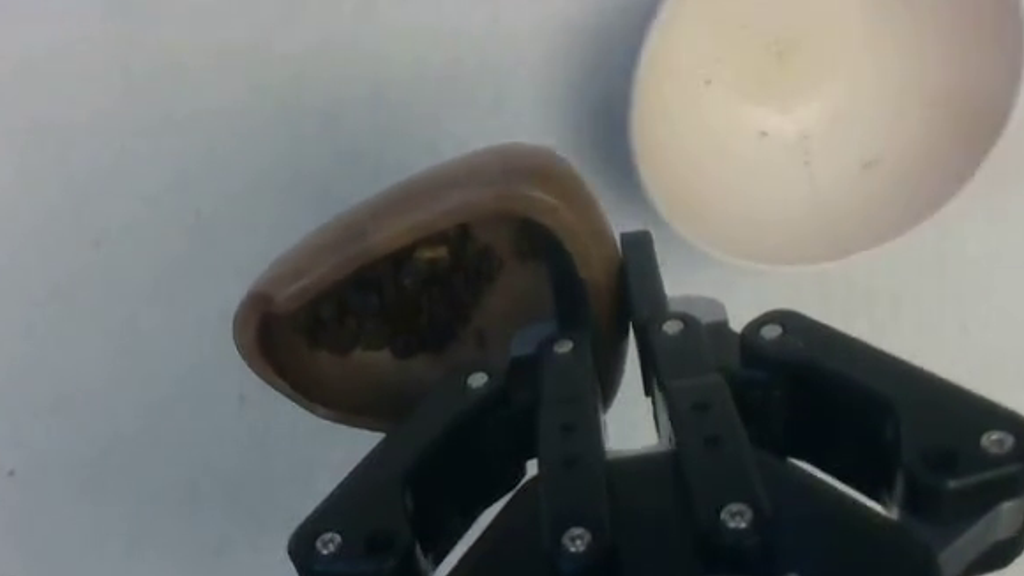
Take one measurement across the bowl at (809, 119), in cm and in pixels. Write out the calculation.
Real span ≈ 12.4 cm
Edge pixels: (631, 131), (1001, 131)
Span in the image = 1001 - 631 = 370 px
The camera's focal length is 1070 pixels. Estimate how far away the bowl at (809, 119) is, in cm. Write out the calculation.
Distance = focal length * real span / span in the image = 1070 * 12.4 / 370 = 35.9 cm
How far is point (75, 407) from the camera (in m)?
0.477
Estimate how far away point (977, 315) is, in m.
0.428
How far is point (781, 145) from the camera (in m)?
0.380
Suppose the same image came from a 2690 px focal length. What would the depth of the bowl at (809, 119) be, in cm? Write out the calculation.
Distance = focal length * real span / span in the image = 2690 * 12.4 / 370 = 90.2 cm
